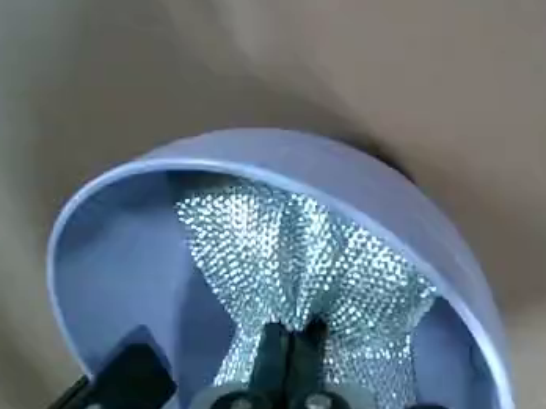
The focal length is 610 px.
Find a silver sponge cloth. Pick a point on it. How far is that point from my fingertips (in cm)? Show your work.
Where the fingertips would meet: pixel (298, 351), depth ≈ 15.6 cm
Silver sponge cloth: pixel (283, 260), depth ≈ 15.8 cm
Forward = object depth − fingertip depth = 15.8 − 15.6 = 0.2 cm
Right of the fingertips ≈ -0.4 cm
Down from the fingertips ≈ -2.3 cm
Distance = √(forward² + right² + down²) = √(0.2² + (-0.4)² + (-2.3)²) = 2.3 cm
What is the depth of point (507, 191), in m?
0.179
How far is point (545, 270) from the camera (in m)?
0.188
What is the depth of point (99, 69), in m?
0.210
